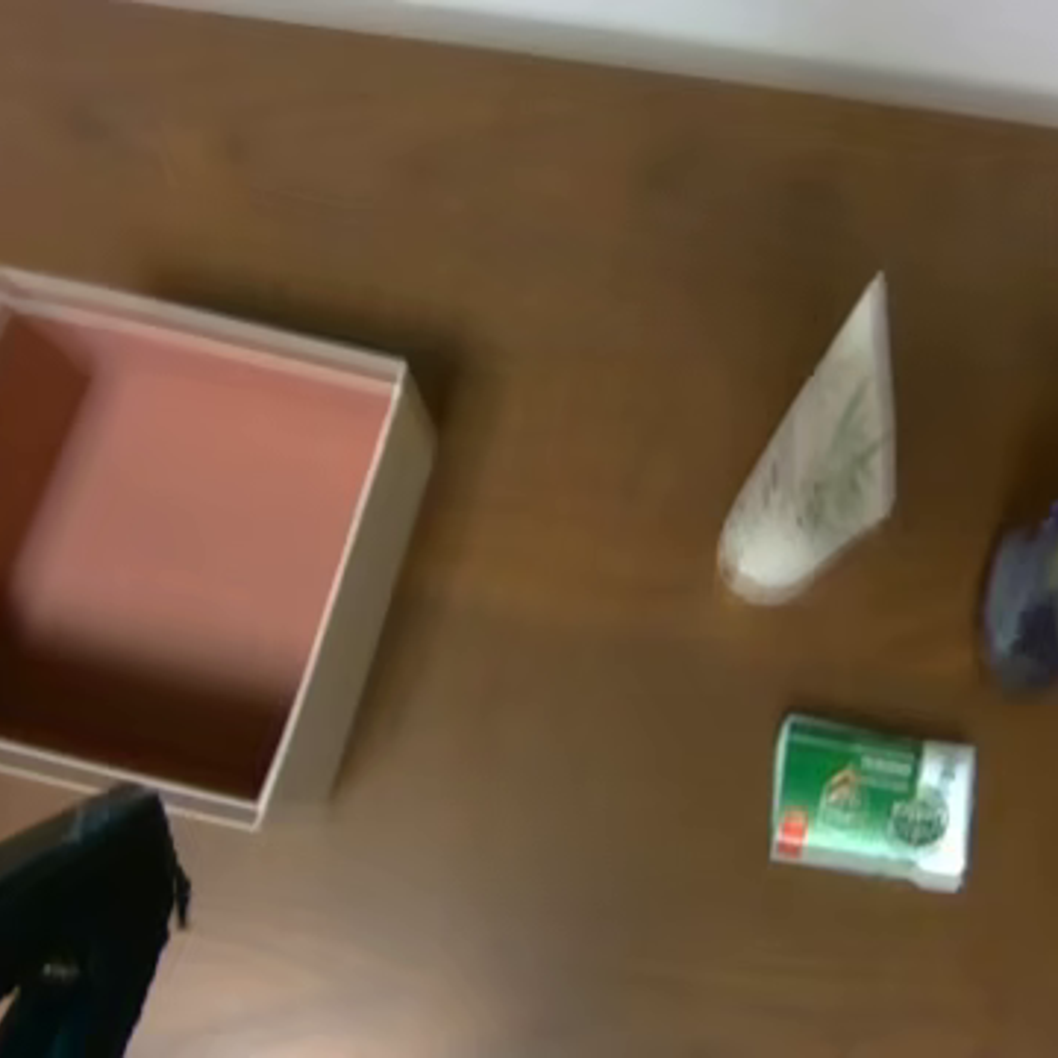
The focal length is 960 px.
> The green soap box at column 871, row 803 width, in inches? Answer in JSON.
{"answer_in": 2.4}
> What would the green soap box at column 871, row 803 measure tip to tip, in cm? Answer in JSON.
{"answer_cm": 8.7}
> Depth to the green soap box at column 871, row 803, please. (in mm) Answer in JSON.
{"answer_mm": 424}
